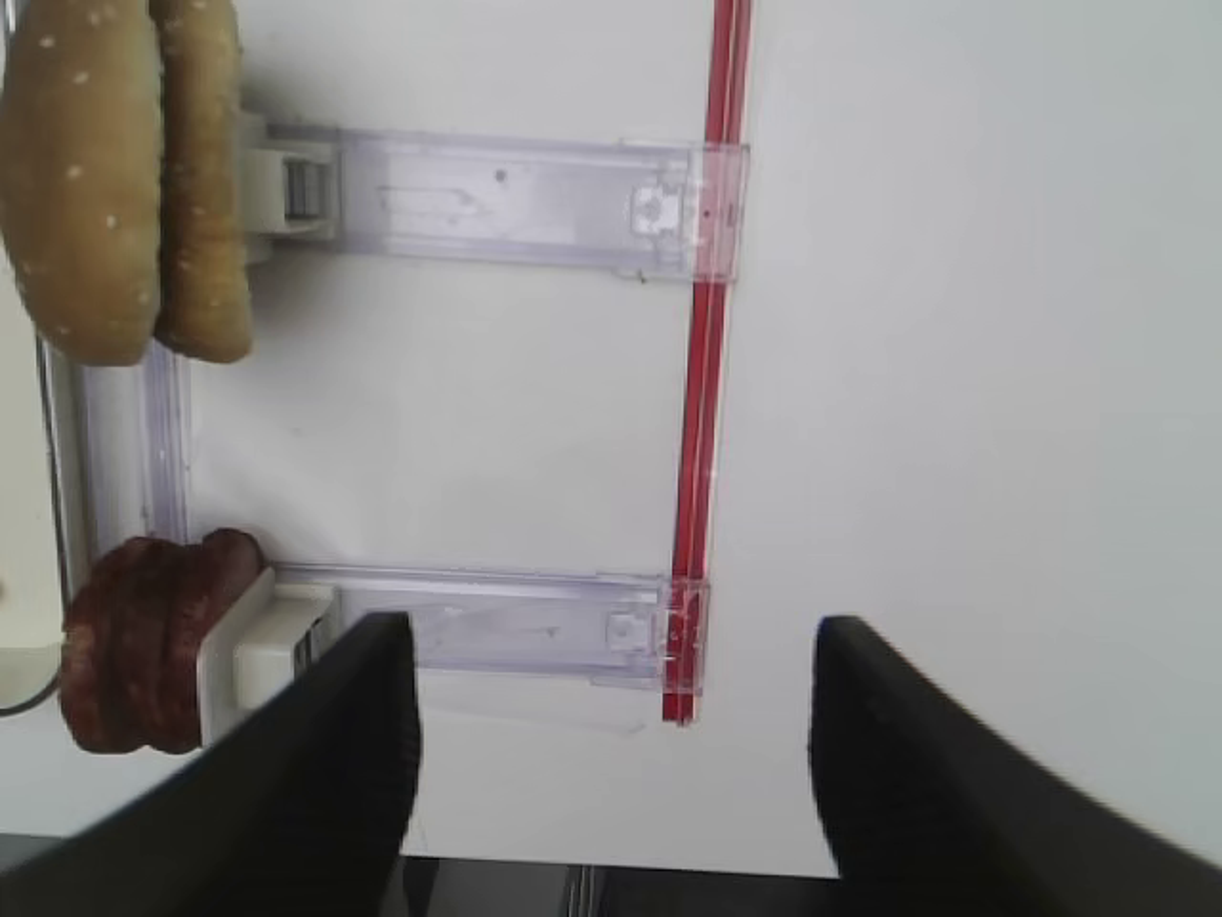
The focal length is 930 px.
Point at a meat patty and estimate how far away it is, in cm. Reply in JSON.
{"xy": [100, 721], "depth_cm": 24.3}
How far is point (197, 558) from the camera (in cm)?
25.5
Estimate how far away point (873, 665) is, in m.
0.102
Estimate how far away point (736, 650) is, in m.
0.305
